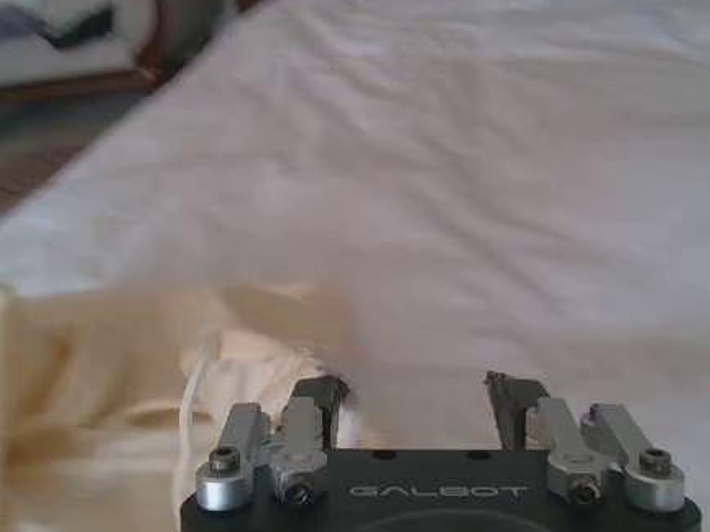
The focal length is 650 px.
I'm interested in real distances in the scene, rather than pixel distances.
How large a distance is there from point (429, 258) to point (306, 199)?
0.15 meters

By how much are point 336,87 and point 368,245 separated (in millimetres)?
426

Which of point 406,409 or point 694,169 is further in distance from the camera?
point 694,169

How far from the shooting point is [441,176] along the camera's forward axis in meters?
0.55

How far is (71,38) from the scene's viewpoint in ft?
9.29

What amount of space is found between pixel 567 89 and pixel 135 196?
0.47 m

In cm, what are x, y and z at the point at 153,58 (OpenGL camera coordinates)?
(-87.4, 90.6, -280.7)

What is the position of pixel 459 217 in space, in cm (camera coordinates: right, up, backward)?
(8.1, 3.8, -49.8)

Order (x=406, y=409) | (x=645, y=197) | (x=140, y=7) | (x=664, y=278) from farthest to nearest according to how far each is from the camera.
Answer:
1. (x=140, y=7)
2. (x=645, y=197)
3. (x=664, y=278)
4. (x=406, y=409)

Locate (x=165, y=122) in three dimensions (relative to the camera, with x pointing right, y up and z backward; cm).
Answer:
(-24.1, 18.4, -82.7)

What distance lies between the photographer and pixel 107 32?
113.70 inches

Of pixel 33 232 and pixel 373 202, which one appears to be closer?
pixel 373 202

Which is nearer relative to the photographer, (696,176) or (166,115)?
(696,176)

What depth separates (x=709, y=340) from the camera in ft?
1.16

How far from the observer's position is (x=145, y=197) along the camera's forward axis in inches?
24.40

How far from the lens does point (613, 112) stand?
2.046 ft

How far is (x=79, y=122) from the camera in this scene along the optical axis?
3202mm

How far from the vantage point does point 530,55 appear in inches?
32.83

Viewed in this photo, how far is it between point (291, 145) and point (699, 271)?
418mm

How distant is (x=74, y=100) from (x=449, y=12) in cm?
296.9

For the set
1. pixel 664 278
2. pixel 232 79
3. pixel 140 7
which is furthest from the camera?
pixel 140 7

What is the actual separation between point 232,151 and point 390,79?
0.25 m

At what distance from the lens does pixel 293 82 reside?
0.91 m
